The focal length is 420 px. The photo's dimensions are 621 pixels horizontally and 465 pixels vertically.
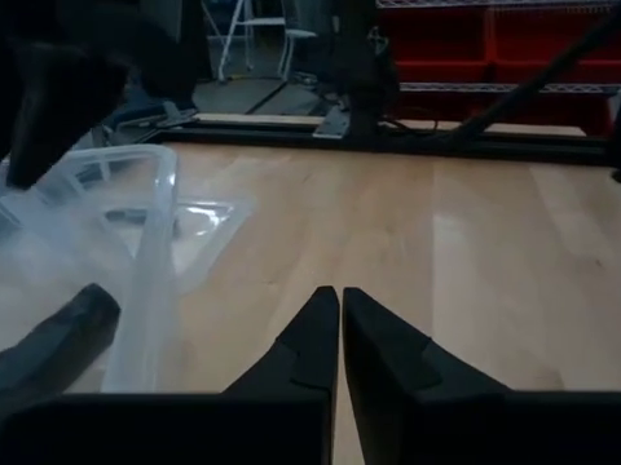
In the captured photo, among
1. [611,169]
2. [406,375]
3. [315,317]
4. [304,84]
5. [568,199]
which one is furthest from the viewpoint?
[304,84]

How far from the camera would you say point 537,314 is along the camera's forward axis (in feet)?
1.125

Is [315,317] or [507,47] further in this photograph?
[507,47]

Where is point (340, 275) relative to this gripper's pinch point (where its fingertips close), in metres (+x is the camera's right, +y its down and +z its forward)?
(0.020, 0.021, 0.285)

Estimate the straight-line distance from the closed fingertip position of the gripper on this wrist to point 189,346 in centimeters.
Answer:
24.4

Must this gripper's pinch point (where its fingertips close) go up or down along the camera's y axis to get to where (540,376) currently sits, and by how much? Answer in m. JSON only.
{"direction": "down", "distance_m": 0.080}

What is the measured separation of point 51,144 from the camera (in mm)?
224

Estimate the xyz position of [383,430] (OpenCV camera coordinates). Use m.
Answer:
(0.013, 0.034, 0.072)

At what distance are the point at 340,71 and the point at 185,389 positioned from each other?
48.6 centimetres

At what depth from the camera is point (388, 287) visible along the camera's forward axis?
0.377 meters

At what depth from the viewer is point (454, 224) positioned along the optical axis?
470mm

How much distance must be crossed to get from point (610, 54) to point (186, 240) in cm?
196.4

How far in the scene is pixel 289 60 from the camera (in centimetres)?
302.5

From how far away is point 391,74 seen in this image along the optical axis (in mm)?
608

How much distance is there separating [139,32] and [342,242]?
296mm

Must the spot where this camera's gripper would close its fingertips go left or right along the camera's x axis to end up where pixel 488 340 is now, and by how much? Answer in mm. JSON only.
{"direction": "right", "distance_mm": 128}

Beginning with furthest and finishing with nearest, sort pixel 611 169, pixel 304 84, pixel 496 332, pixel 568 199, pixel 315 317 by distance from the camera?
pixel 304 84, pixel 611 169, pixel 568 199, pixel 496 332, pixel 315 317

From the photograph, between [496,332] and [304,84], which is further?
[304,84]

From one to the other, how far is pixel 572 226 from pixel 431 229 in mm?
153

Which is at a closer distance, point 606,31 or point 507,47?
point 606,31

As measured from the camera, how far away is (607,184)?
1.787 feet

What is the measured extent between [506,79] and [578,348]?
172.6 centimetres

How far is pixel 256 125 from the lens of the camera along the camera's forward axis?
74.9 cm

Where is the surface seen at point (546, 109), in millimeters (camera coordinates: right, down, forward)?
(1031, -539, 1840)

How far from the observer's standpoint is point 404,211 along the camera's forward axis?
501 millimetres

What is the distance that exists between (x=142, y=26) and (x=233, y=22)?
16.180ft

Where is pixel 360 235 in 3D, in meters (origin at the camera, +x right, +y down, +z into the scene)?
(0.054, 0.004, 0.457)
